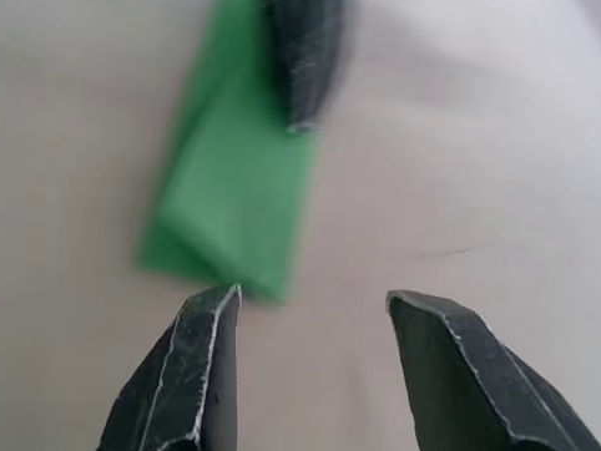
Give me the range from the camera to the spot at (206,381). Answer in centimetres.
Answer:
about 6.5 centimetres
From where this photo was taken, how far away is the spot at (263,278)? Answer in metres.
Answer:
about 0.133 metres
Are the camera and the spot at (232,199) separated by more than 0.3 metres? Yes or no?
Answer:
no
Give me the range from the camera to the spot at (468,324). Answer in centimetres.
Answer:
about 7.5 centimetres
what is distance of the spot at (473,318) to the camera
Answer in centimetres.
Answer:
about 7.7 centimetres
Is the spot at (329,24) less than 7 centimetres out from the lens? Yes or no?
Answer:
no
